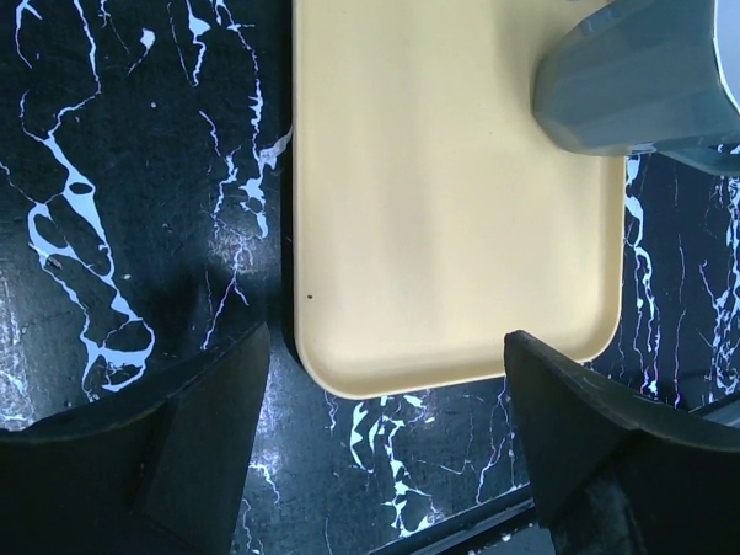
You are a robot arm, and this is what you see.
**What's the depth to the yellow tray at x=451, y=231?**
10.4 in.

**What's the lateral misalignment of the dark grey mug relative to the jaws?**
4.8 in to the right.

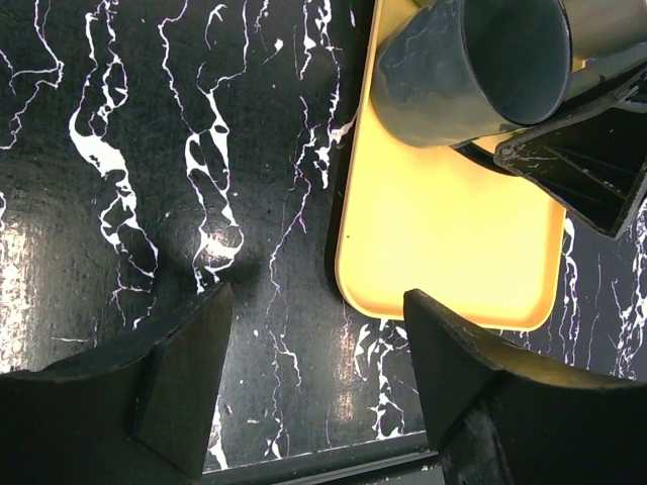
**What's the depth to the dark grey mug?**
10.2 in.

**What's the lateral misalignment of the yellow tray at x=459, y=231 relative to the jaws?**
4.2 in to the right.

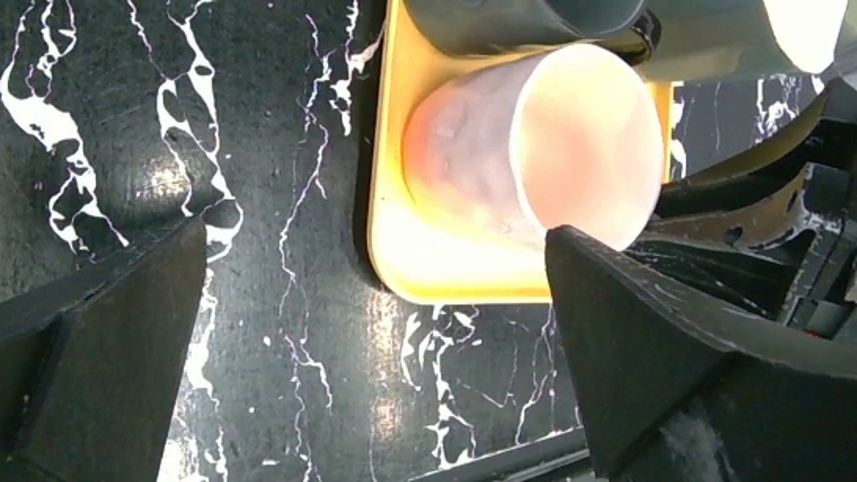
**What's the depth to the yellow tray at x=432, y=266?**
12.4 in.

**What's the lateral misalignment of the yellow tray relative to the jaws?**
1.0 in to the right.

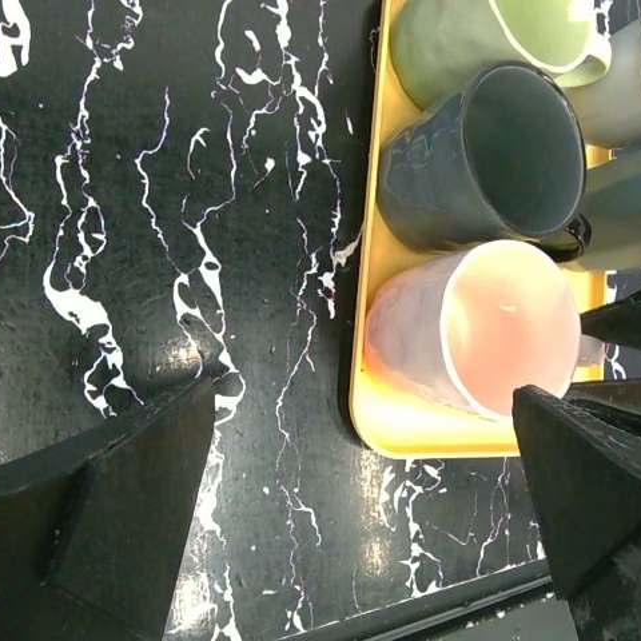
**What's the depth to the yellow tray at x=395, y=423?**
12.5 in.

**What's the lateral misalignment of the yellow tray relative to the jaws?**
0.6 in to the right.

